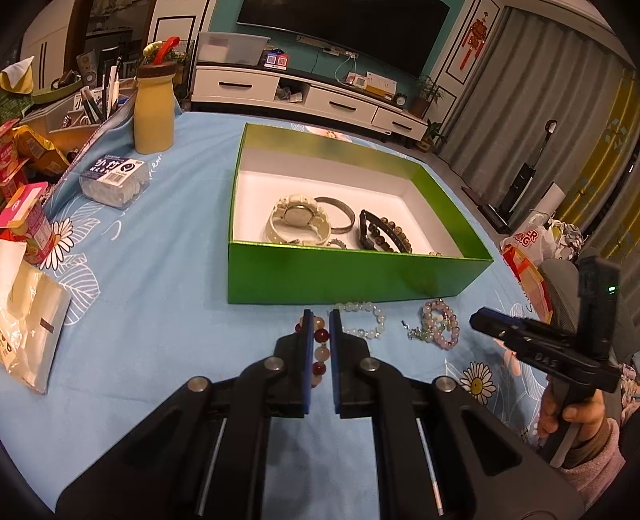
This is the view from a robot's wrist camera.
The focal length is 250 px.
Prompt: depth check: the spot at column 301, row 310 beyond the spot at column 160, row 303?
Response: Yes.

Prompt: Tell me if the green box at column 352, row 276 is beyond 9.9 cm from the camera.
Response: Yes.

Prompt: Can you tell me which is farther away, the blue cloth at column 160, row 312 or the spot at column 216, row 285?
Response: The spot at column 216, row 285.

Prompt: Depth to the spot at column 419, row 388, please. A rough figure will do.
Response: 7 cm.

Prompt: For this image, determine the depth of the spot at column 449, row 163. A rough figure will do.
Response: 240 cm.

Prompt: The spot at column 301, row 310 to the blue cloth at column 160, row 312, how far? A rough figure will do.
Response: 12 cm.

